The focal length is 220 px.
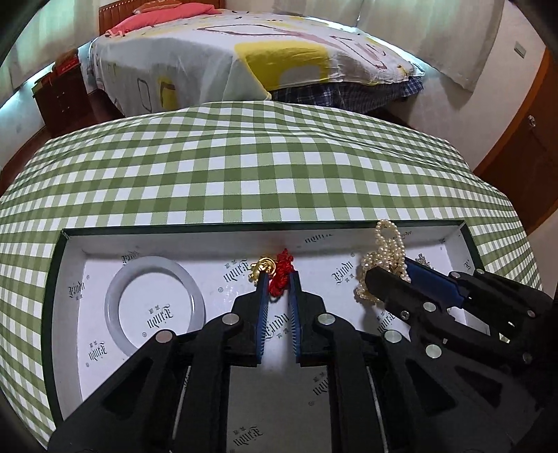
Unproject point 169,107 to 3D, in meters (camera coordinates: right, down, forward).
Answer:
(-0.253, -0.271, 0.395)

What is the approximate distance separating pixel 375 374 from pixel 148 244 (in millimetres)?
133

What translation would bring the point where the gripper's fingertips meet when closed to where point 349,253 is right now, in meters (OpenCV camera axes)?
(0.051, -0.014, 0.019)

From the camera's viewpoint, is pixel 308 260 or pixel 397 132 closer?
pixel 308 260

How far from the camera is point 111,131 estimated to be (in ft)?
0.65

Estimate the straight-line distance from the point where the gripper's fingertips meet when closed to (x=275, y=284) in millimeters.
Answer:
5

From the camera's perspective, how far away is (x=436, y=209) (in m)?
0.20

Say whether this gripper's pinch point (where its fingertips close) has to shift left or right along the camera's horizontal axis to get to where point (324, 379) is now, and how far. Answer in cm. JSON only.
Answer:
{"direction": "right", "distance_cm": 2.7}

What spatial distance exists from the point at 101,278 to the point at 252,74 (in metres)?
0.30

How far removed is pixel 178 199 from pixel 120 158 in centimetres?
10.0

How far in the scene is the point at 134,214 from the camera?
0.14 meters

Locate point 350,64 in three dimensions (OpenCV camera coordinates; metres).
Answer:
(0.178, -0.401, 0.405)

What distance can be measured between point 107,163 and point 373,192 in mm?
274

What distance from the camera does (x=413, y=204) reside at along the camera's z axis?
19.6 cm

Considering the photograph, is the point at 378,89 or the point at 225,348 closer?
the point at 225,348

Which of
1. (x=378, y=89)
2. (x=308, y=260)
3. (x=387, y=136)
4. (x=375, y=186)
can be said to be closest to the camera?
(x=308, y=260)

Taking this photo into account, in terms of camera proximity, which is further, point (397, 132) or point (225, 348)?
point (397, 132)

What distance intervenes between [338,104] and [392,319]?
1.592ft

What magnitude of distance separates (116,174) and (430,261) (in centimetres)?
30.7

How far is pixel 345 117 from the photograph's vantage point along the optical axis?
30.5cm

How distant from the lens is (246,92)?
0.875 feet

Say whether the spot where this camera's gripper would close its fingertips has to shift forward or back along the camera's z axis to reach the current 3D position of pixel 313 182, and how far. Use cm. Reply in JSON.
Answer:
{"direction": "forward", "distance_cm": 5.1}

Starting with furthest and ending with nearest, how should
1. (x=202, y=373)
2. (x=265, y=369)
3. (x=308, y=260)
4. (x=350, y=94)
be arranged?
(x=350, y=94) → (x=308, y=260) → (x=265, y=369) → (x=202, y=373)

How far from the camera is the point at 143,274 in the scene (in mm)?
118

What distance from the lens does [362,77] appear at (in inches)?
18.77

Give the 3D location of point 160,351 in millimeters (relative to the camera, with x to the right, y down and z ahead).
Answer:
(-40, 42, 55)

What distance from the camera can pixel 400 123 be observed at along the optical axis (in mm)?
1300
